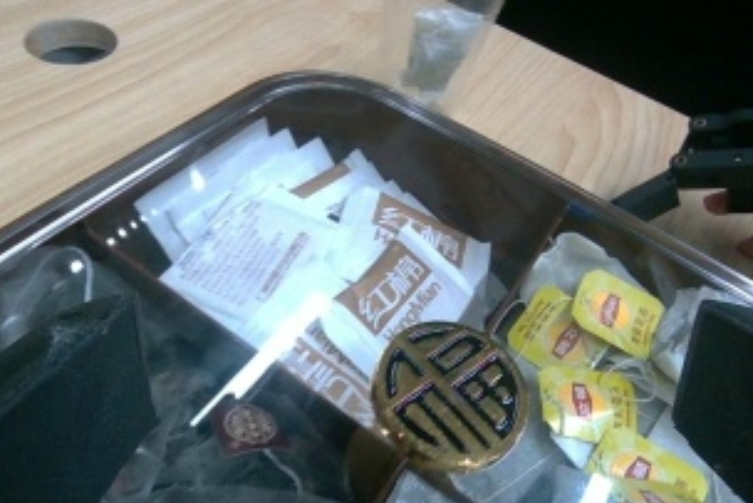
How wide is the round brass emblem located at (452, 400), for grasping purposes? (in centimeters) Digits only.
3.1
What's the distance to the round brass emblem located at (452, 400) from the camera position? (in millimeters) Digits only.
106
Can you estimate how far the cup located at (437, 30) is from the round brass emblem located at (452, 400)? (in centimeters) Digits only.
24.4
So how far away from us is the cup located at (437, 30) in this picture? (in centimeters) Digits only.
28.7
